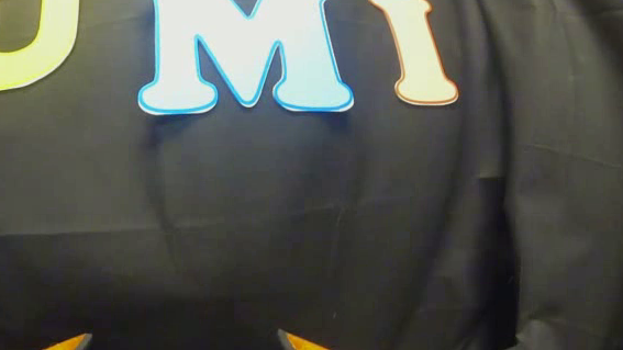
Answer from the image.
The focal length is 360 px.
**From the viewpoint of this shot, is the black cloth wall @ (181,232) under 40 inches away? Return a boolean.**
true

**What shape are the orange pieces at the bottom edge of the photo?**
They are pointed, tapering to a tip.

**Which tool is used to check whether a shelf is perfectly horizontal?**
A spirit level

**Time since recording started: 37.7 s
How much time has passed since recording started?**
37.7 seconds

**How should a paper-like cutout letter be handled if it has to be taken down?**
Hold it gently by its edges and peel it away slowly so it doesn't bend or tear.

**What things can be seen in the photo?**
Cutout letters, dark cloth, orange-and-black tips

